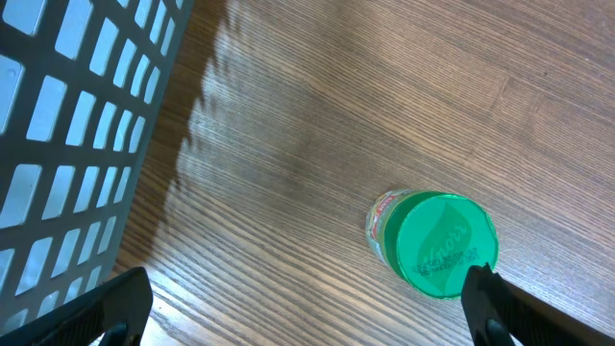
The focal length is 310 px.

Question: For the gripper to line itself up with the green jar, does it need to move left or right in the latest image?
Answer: Right

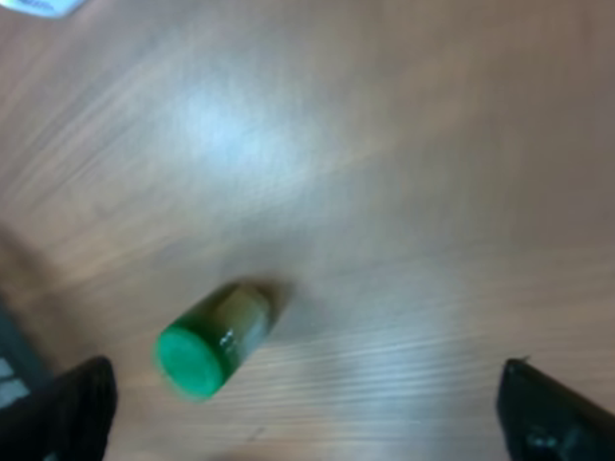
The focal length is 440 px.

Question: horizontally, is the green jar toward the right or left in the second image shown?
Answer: Left

